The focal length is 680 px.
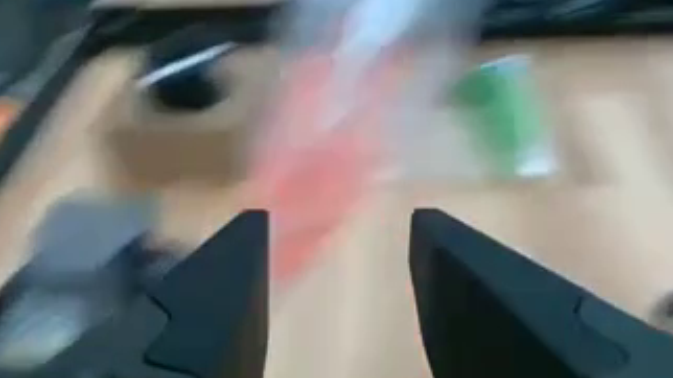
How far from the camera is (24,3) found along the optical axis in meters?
1.223

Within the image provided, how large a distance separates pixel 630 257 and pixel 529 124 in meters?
0.148

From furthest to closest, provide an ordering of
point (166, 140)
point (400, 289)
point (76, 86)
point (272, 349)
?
1. point (76, 86)
2. point (166, 140)
3. point (400, 289)
4. point (272, 349)

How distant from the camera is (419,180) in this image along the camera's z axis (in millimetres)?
497

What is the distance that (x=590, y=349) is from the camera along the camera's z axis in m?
0.066

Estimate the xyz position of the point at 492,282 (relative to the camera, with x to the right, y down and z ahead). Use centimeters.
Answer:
(1.8, 1.1, 8.0)

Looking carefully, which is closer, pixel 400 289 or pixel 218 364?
pixel 218 364

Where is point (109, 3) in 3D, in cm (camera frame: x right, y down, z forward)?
(-26.0, -21.2, 74.1)

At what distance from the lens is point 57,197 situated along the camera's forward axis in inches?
19.61

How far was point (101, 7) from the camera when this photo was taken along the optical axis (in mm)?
731

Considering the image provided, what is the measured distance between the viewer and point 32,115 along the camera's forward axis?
0.570 m

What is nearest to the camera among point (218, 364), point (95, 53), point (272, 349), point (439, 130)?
point (218, 364)

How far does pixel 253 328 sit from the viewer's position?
8.4 cm

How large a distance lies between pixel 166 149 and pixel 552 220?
272 mm

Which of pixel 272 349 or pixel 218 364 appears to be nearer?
pixel 218 364

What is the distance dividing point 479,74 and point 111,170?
0.323m

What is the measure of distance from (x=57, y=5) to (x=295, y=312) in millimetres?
1098

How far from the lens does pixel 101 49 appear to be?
68.3 cm

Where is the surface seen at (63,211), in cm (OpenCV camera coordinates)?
(-18.3, 1.6, 44.4)

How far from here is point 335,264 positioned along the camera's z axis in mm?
435

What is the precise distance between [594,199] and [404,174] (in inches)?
5.09

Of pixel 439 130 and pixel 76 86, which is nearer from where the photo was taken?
pixel 439 130

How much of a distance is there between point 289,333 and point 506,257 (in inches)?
12.59
